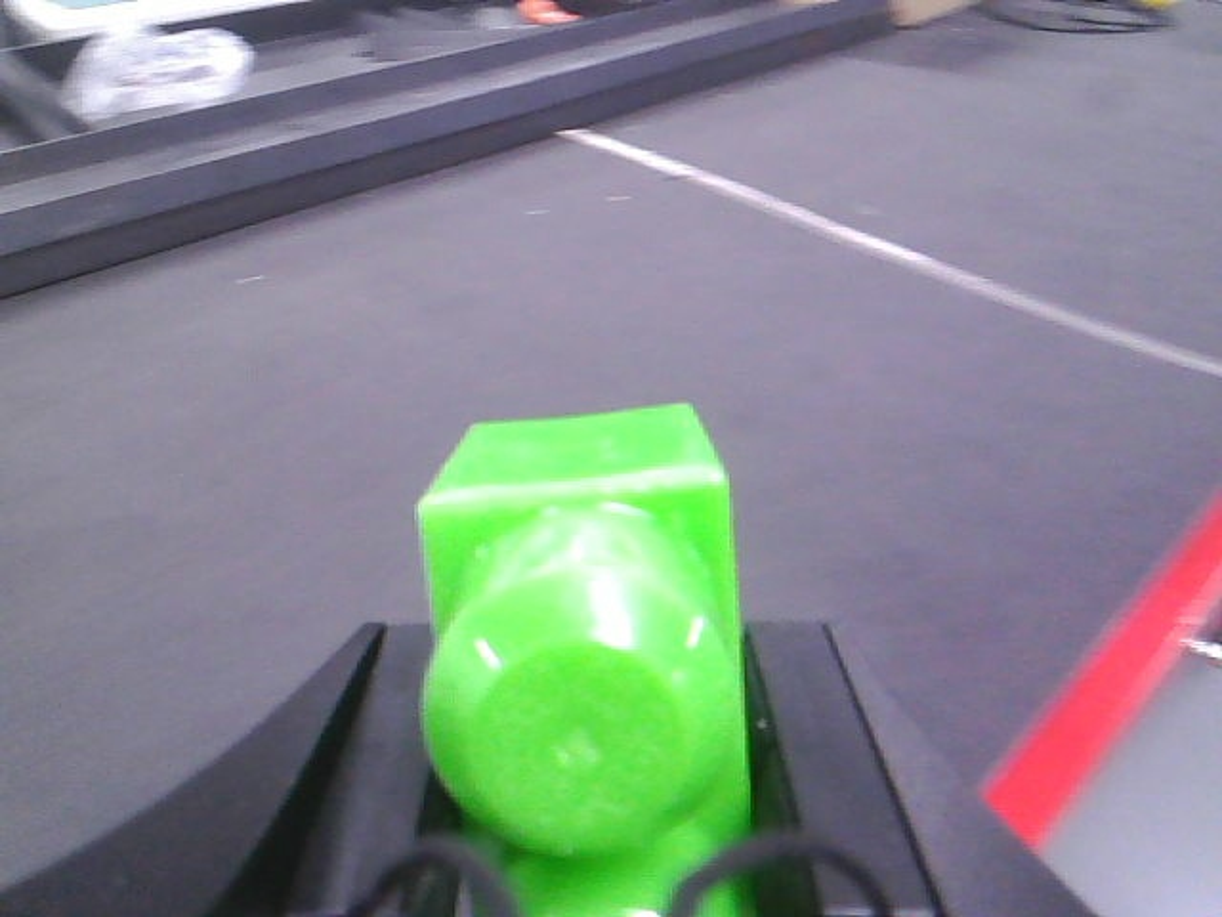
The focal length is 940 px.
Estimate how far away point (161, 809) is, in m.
0.097
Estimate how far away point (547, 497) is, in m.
0.106
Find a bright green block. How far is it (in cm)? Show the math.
Location: (587, 730)
Edge pixels: (431, 672), (740, 655)
Span in pixels = √((740 − 431)² + (672 − 655)²) = 309 px
True span ≈ 3.2 cm
Distance = focal length × true span ÷ span in pixels = 940 × 3.2 ÷ 309 = 9.7 cm
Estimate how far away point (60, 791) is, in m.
0.475
